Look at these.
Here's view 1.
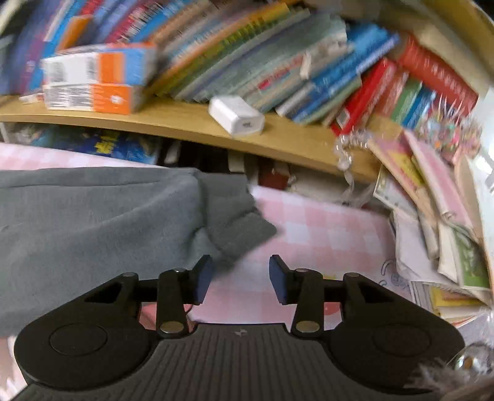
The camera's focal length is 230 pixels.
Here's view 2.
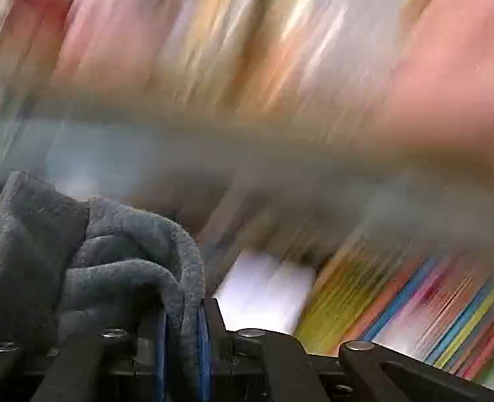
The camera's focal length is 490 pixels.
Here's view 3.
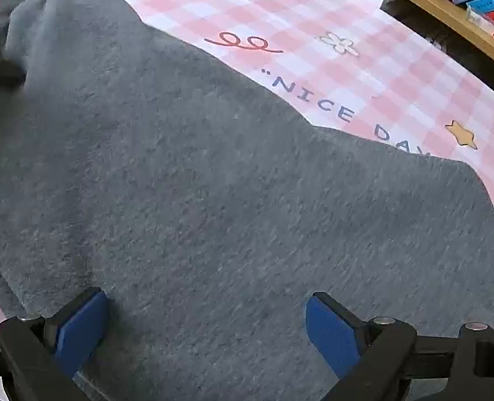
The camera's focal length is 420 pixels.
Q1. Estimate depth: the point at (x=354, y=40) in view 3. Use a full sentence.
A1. The depth of the point at (x=354, y=40) in view 3 is 38.9 centimeters.

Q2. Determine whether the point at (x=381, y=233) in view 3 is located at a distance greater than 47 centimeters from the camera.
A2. no

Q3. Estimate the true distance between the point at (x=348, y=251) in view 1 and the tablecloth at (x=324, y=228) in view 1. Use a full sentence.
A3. The distance separating the point at (x=348, y=251) in view 1 and the tablecloth at (x=324, y=228) in view 1 is roughly 3.7 centimeters.

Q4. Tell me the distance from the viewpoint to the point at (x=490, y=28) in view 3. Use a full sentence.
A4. The camera is separated from the point at (x=490, y=28) in view 3 by 43.8 centimeters.

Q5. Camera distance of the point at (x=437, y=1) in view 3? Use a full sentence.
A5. The z-distance from the camera to the point at (x=437, y=1) in view 3 is 45.5 centimeters.

